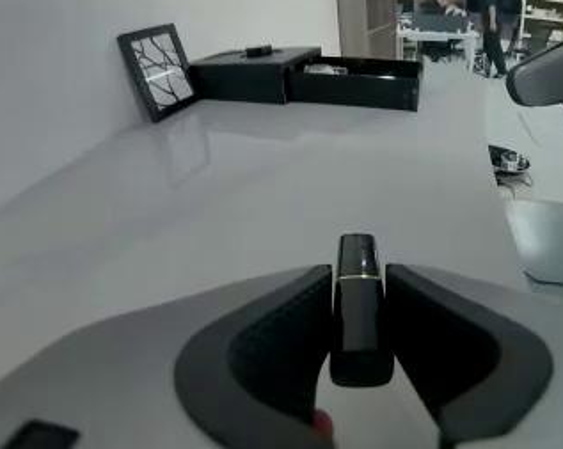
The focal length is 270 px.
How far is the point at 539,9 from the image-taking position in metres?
2.141

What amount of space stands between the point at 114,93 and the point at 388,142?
42.5 centimetres

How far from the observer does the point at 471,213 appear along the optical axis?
0.575ft

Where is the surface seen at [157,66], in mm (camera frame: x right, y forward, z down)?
(-229, 412, -251)

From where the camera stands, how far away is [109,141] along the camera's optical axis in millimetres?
408

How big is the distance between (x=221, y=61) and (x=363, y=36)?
2.819 feet

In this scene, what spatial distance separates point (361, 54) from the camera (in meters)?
0.999

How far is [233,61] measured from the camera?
0.414 meters

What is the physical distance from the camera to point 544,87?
81 mm

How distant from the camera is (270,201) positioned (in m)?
0.240

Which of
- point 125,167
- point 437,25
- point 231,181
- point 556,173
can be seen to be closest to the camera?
point 231,181

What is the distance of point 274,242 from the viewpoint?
0.206 m

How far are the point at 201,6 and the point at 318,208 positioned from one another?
516 millimetres

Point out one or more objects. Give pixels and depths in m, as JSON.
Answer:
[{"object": "tube", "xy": [357, 330], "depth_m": 0.102}]

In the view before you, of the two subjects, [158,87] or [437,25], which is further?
[437,25]

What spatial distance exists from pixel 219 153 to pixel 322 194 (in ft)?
0.492

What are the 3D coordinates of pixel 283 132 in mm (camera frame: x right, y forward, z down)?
(-1, 332, -115)

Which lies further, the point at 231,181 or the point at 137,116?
the point at 137,116
